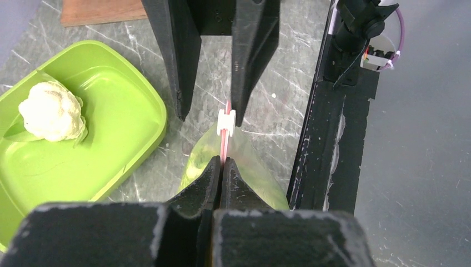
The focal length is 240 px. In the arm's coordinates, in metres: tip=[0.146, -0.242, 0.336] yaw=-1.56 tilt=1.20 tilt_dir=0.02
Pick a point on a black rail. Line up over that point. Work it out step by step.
Black rail: pixel (327, 128)
Going straight down, the gripper lands at: (238, 197)
Gap right in the picture ≈ 0.180 m
Gap up in the picture ≈ 0.135 m
Picture right, in the arm's axes = (cos(yaw), sin(yaw)) = (cos(-1.56), sin(-1.56)) = (0.011, -1.000)
Picture up, in the arm's axes = (-sin(yaw), cos(yaw)) = (1.000, 0.011)
Move = gap right × picture right + gap up × picture up = 0.180 × (0.011, -1.000) + 0.135 × (1.000, 0.011) = (0.137, -0.179) m
Target = tip + move = (0.146, -0.242) + (0.137, -0.179) = (0.283, -0.421) m
Distance to move = √(0.137² + (-0.179)²) = 0.225 m
Lined up already (within 0.02 m)? 0.225 ≥ 0.02, so no
